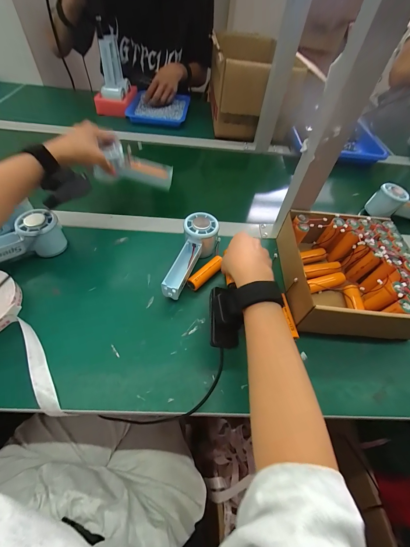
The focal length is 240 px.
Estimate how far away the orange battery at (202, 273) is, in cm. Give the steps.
Edges: (189, 286), (222, 259)
True size: about 7.0 cm
Size in the image = sqrt((222 - 189)^2 + (286 - 259)^2) = 43 px
Depth = focal length * true size / size in the image = 240 * 7.0 / 43 = 39.1 cm
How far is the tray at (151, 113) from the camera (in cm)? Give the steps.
Edges: (126, 108), (187, 112)
True size: about 19.4 cm
Size in the image = sqrt((187 - 126)^2 + (112 - 108)^2) = 61 px
Depth = focal length * true size / size in the image = 240 * 19.4 / 61 = 76.3 cm
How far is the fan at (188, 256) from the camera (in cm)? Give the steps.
Edges: (207, 213), (175, 300)
True size: about 15.1 cm
Size in the image = sqrt((207 - 175)^2 + (300 - 213)^2) = 93 px
Depth = focal length * true size / size in the image = 240 * 15.1 / 93 = 39.0 cm
